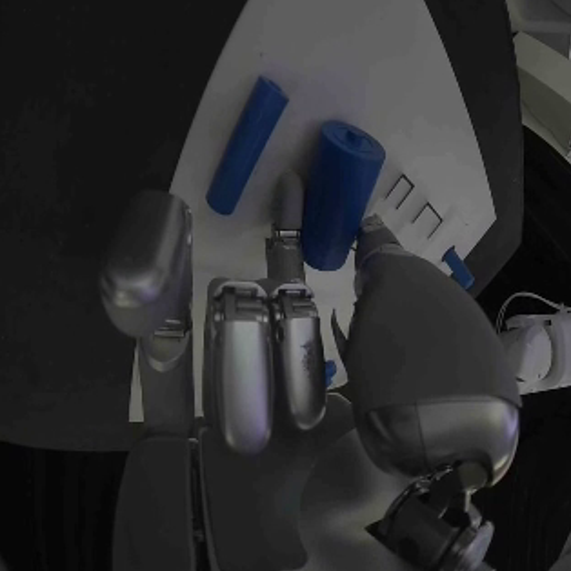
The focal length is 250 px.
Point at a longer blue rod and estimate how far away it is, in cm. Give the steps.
Position in the image: (248, 146)
Endpoints: (212, 210), (276, 83)
Size in pixels = √((276 − 212)² + (210 − 83)²) = 142 px
Actual size ≈ 5.0 cm
Distance from the camera = focal length × actual size / size in pixels = 250 × 5.0 / 142 = 8.8 cm
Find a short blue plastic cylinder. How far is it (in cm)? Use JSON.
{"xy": [337, 190], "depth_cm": 11.2}
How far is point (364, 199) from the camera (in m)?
0.12
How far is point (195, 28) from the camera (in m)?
0.07
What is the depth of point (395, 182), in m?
0.15
